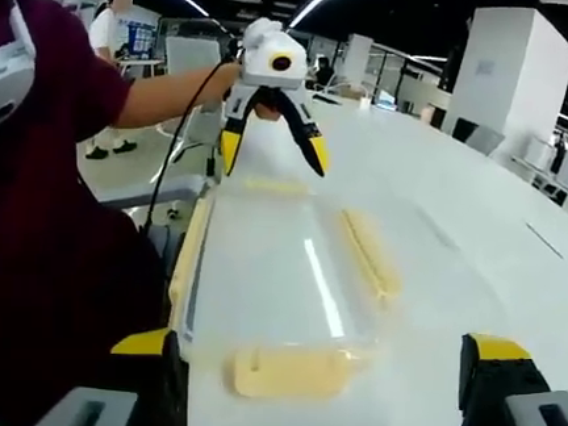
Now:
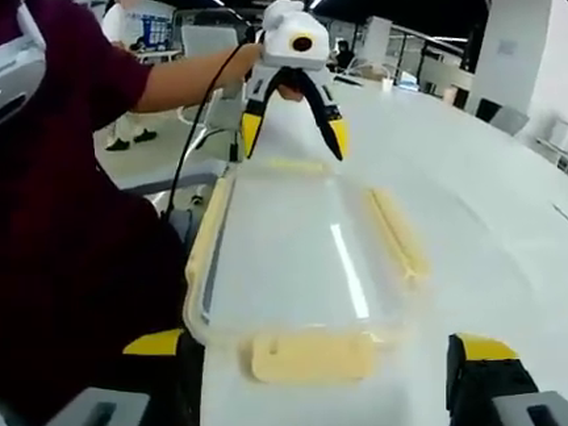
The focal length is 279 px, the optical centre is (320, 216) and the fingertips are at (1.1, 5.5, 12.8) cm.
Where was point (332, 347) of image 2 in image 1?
[309, 364]
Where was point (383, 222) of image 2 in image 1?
[355, 244]
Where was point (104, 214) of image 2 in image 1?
[86, 225]
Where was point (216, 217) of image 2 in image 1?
[197, 236]
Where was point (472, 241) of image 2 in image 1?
[444, 260]
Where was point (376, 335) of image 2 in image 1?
[351, 353]
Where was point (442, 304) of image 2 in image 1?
[413, 323]
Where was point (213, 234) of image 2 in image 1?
[195, 253]
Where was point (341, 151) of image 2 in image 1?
[322, 167]
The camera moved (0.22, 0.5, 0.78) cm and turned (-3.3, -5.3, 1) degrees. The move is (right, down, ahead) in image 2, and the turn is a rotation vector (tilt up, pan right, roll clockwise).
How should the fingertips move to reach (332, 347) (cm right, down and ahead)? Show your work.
In image 1: (309, 364)
Lens distortion: too large to triangulate
Depth ~ 13.9 cm
Right of the camera ~ 0.6 cm
Down from the camera ~ 7.1 cm
From the fingertips = (right, down, depth) - fingertips = (0.6, 7.1, 13.9) - (1.1, 5.5, 12.8) = (-0.5, 1.6, 1.1) cm
Would the fingertips close on that exact spot? maybe
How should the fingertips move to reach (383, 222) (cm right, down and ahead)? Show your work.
In image 1: (355, 244)
Lens distortion: small
With the camera's turn undone = (355, 244) rotated by (3.3, 5.3, -1) degrees = (382, 227)
Parallax in y = 227 - 222 = 5 px, too small to triangulate
Depth ~ 24.1 cm
Right of the camera = (x - centre x) * depth / focal length = (383 - 320) * 24.1 / 279 = 5.4 cm
Down from the camera = (y - centre y) * depth / focal length = (222 - 216) * 24.1 / 279 = 0.5 cm
From the fingertips = (right, down, depth) - fingertips = (5.4, 0.5, 24.1) - (1.1, 5.5, 12.8) = (4.3, -5.0, 11.3) cm
Would the fingertips close on that exact spot? no
